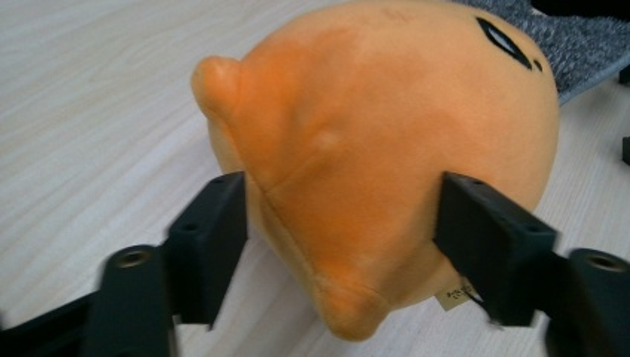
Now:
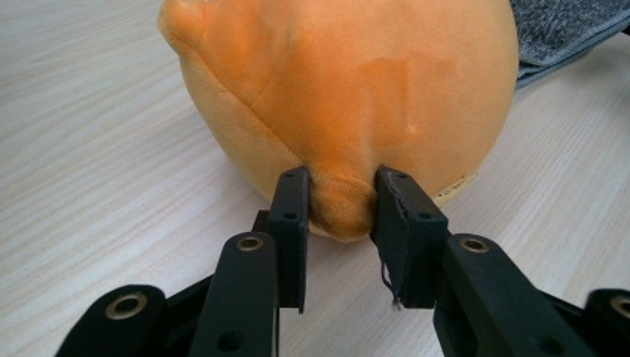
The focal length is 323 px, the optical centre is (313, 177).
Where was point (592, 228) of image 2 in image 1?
hidden
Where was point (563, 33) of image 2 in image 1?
[570, 76]
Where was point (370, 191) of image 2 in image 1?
moved
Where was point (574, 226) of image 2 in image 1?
hidden
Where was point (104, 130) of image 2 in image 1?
[73, 242]
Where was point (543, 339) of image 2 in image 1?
on the gripper
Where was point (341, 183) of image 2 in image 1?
moved
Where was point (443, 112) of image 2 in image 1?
hidden
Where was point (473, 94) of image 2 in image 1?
hidden
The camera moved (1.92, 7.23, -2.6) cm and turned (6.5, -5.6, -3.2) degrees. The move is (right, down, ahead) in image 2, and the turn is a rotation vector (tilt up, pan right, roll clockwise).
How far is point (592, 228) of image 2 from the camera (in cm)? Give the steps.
Match in image 1: hidden, so can't triangulate
Estimated depth: about 17.7 cm
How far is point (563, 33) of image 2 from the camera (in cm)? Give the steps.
Match in image 1: (570, 76)
Lens distortion: small
Without the rotation = (570, 76) rotated by (-6.5, 5.6, 3.2) degrees = (623, 124)
Shift in y = 124 - 33 = 91 px
Pixels from centre = 124 - 177 = -53 px
Depth = (focal length * move down - pixels from centre * move ahead) / shift = (323 * 7.23 - (-53) * (-2.6)) / 91 = (2335.29 - 137.8) / 91 = 2197.49 / 91 = 24.1 cm
